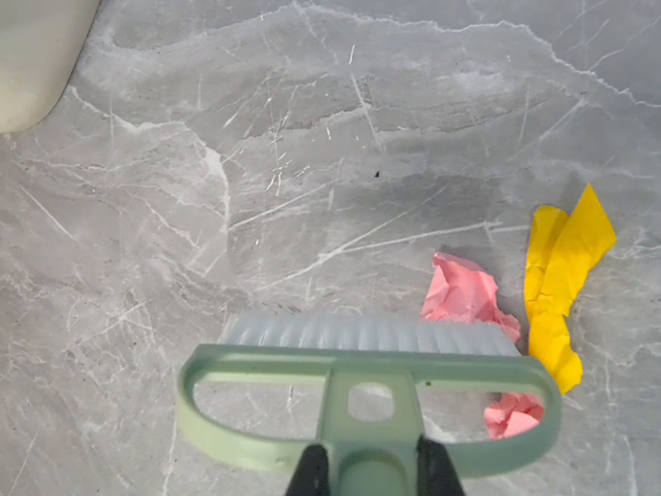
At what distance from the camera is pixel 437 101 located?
261mm

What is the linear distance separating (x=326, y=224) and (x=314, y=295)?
3.7cm

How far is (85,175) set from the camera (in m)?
0.342

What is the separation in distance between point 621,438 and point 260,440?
178 millimetres

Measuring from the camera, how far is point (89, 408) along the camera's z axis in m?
0.314

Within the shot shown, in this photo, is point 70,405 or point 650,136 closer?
point 650,136

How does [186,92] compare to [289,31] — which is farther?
[186,92]

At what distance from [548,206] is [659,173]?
0.053m

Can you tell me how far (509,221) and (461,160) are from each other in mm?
40

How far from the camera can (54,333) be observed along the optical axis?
1.088 ft

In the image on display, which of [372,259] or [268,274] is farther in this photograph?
[268,274]

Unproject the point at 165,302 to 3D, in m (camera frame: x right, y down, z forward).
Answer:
(-0.096, 0.028, 0.306)

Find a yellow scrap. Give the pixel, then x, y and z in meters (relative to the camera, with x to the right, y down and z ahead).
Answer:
(561,280), at (0.105, 0.013, 0.217)

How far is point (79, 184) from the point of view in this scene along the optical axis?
0.343 meters

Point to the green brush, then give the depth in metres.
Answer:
(365, 371), 0.122 metres

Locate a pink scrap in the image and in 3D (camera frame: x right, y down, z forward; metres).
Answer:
(466, 293), at (0.068, 0.020, 0.239)

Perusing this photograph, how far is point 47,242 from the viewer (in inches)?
13.57

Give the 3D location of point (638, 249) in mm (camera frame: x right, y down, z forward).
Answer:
(145, 0, 219)

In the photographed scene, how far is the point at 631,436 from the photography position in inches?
8.38

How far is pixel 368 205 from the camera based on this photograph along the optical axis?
26.8 centimetres
